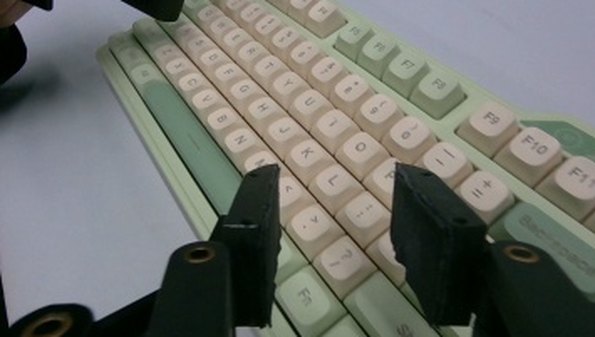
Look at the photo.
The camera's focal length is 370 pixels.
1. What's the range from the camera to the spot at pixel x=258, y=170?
0.100 m
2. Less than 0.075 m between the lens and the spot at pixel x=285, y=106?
No
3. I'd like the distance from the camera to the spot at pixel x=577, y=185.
0.125 m
